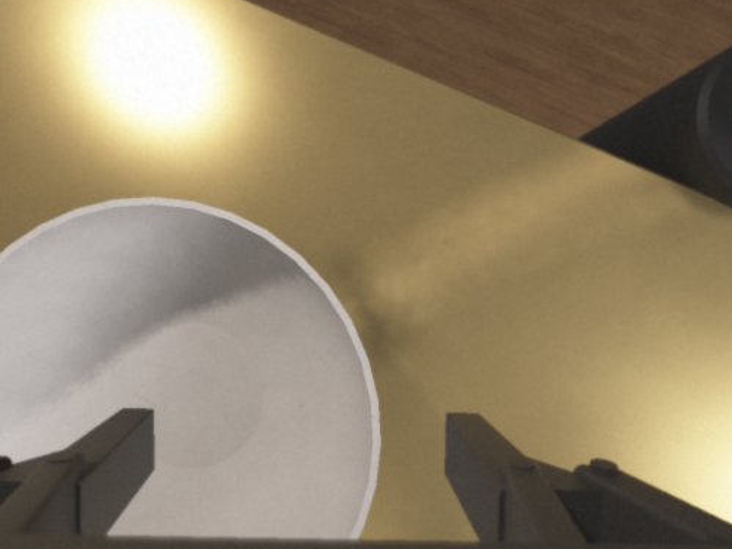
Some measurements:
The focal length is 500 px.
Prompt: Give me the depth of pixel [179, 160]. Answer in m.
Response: 0.265 m

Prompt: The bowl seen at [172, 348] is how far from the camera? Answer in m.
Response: 0.260 m

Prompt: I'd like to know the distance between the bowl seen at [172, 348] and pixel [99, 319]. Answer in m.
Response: 0.040 m

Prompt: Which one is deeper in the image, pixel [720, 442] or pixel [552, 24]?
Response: pixel [552, 24]

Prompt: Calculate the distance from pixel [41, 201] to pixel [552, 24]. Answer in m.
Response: 1.113 m

